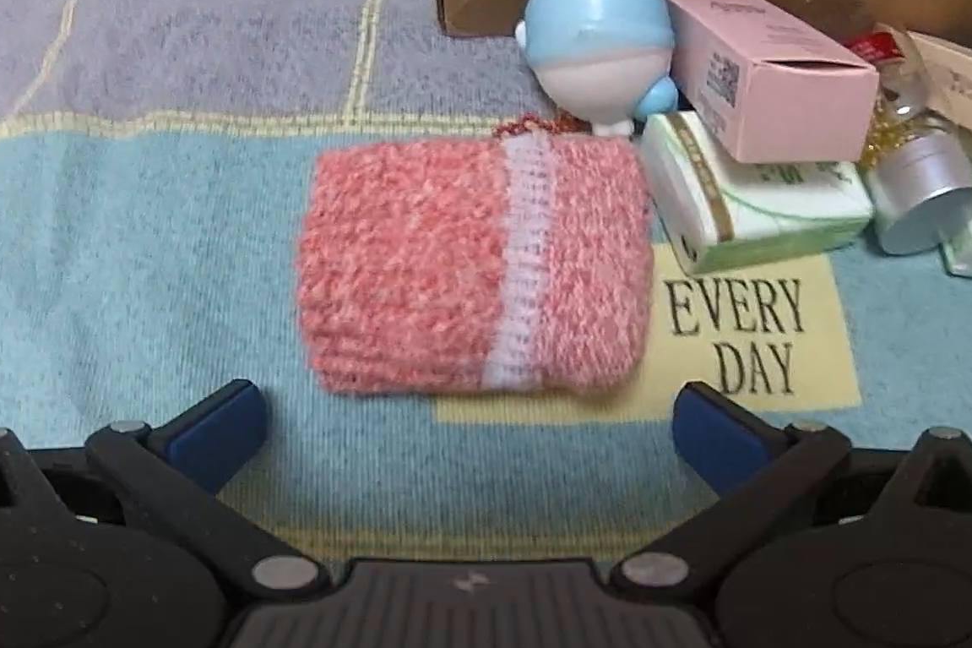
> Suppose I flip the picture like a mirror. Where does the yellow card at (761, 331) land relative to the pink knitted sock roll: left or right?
left
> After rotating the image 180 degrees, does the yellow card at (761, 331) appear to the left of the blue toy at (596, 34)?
yes
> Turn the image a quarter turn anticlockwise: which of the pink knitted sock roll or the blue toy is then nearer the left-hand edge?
the blue toy
